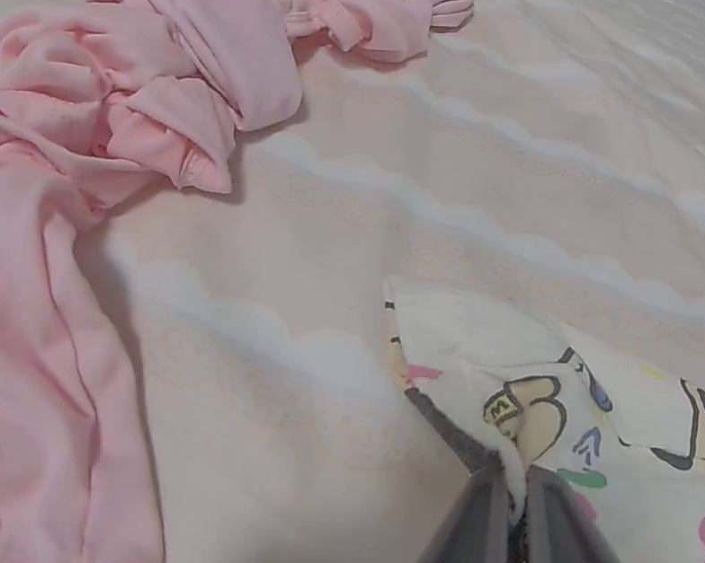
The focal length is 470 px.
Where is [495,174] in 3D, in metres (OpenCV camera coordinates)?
(0.063, -0.048, 0.200)

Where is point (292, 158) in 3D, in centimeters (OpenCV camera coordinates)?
(-2.6, -4.9, 19.2)

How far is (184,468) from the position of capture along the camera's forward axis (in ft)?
0.402

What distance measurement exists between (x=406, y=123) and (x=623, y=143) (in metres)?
0.128

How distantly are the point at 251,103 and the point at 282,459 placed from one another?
5.11 inches

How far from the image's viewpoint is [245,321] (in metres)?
0.149

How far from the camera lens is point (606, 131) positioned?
23.1 centimetres

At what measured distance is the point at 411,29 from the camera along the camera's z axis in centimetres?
23.2

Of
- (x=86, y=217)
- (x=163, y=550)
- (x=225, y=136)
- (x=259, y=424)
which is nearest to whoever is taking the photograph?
(x=163, y=550)

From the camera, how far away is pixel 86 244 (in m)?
0.155

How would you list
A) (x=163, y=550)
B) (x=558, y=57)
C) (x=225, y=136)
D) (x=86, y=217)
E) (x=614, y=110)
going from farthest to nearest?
(x=558, y=57) → (x=614, y=110) → (x=225, y=136) → (x=86, y=217) → (x=163, y=550)

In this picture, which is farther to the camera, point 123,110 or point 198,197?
point 198,197

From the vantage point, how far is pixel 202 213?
0.171 metres

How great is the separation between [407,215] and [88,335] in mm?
114

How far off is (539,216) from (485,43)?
0.527 feet

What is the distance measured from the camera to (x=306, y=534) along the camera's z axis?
4.50 inches

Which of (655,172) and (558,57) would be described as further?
(558,57)

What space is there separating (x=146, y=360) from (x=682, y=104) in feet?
1.227

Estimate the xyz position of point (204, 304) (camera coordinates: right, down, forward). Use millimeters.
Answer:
(-46, 8, 151)

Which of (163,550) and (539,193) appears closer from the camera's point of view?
(163,550)

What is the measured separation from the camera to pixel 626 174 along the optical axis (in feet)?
0.692

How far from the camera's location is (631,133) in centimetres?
23.1

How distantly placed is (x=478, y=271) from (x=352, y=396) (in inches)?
2.58
